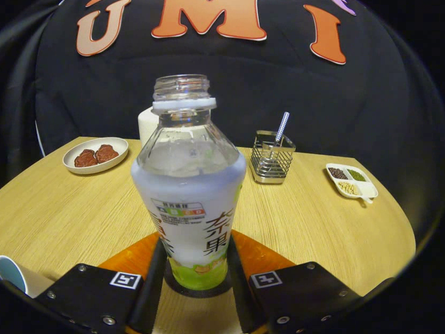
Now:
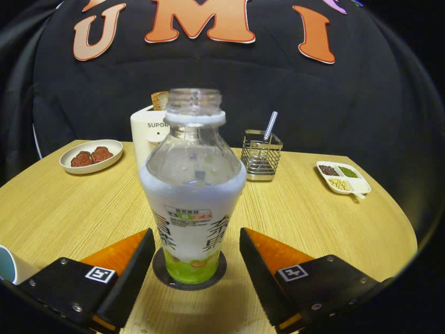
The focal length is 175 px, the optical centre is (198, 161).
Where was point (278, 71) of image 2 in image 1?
[289, 70]
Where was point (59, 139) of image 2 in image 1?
[62, 136]
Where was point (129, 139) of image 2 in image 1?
[135, 137]
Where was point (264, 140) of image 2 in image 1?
[276, 142]
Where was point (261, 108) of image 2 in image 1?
[272, 108]
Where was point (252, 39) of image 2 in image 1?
[264, 36]
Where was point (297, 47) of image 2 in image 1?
[308, 46]
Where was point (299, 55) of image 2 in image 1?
[310, 55]
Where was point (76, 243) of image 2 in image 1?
[82, 249]
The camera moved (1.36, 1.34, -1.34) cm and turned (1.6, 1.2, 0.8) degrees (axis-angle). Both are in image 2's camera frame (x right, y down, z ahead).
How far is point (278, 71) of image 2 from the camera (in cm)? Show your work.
Match in image 1: (289, 70)
Lens distortion: too large to triangulate
Depth ≈ 41.9 cm
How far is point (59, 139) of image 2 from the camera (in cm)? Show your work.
Match in image 1: (62, 136)
Lens distortion: too large to triangulate
Depth ≈ 72.3 cm
